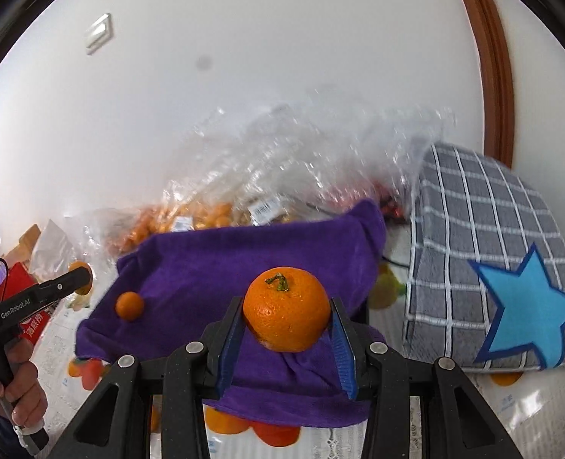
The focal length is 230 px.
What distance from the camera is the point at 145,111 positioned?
386mm

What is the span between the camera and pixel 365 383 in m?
0.060

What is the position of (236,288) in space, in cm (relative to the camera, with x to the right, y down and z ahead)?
(-5.3, 6.8, 26.1)

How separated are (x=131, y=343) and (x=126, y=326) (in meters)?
0.034

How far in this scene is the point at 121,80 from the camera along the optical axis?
34.1 centimetres

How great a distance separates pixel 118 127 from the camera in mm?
402

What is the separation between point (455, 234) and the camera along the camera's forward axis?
206 mm

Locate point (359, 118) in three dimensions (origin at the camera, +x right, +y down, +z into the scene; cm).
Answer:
(8.6, -12.7, 23.4)

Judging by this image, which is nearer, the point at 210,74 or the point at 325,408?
the point at 325,408

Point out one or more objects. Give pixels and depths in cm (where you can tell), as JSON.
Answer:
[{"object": "kumquat", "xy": [130, 306], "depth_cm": 23.9}, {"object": "purple towel", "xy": [206, 259], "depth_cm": 32.5}, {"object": "blue star", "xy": [528, 308]}, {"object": "mandarin", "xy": [287, 316], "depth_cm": 9.7}]

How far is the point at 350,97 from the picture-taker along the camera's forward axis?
36.1 cm

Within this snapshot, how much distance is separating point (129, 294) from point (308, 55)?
462 mm

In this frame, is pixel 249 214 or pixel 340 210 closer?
pixel 340 210

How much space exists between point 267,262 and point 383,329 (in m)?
0.159

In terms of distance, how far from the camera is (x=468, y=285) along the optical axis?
166 mm

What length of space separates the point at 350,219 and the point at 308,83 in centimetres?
26.2

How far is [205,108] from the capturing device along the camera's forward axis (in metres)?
0.387

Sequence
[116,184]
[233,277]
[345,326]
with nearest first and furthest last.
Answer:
1. [345,326]
2. [233,277]
3. [116,184]
